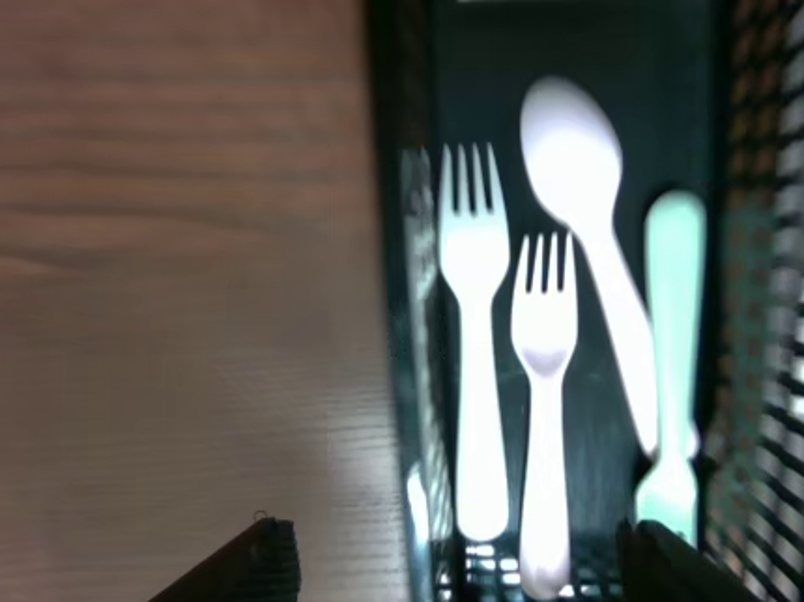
Along the tool's pointing axis, how far past the tip is the white plastic fork at <473, 227>? A rough figure will do. 15 cm
Please estimate how far the spoon at <569, 139> lies ahead of the gripper tips along its pointing axis. A rough figure will do. 15 cm
From the jaws, how far left or right is the spoon at <569, 139>? A rough figure will do. right: 4 cm
Tell me the end-effector-frame translation to the black basket at <715, 75>. A rough figure will do. right: 9 cm, up: 6 cm and forward: 16 cm
Need to align with the white plastic fork at <473, 227>: what's my horizontal and vertical correction? A rough figure will do. right: 1 cm and up: 1 cm
up or down, end-effector frame, gripper line to the spoon at <569, 139>, how far
A rough figure will do. up: 4 cm
